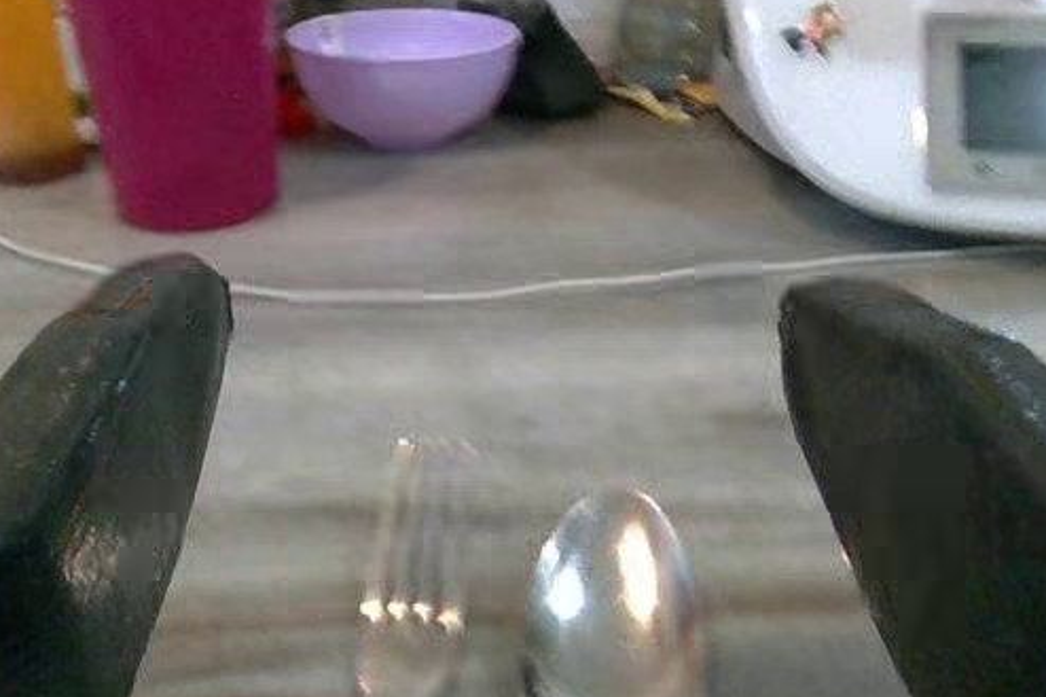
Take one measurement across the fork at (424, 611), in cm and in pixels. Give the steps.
Physical size ≈ 2.6 cm
Opposite edges: (358, 608), (464, 614)
Size in pixels = √((464 - 358)² + (614 - 608)²) = 106 px
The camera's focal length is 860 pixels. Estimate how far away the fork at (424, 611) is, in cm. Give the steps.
Distance from the camera = focal length · physical size / size in pixels = 860 · 2.6 / 106 = 21.1 cm
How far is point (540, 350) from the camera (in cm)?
32.2
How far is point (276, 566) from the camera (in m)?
0.228
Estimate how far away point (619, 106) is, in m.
0.585
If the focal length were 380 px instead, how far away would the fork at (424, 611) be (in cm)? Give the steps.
Distance from the camera = focal length · physical size / size in pixels = 380 · 2.6 / 106 = 9.3 cm
